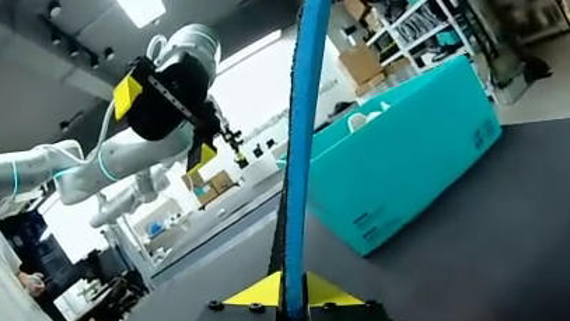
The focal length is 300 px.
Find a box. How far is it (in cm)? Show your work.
Position in the image: (357, 59)
Endpoints: (351, 47), (372, 78)
Span in the image = √((372 − 351)² + (78 − 47)²) = 37 px
Actual span ≈ 34.9 cm
Distance from the camera = focal length × actual span / span in the image = 300 × 34.9 / 37 = 283.0 cm
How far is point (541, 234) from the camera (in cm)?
17.8
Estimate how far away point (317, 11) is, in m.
0.074
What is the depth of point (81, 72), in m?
2.722
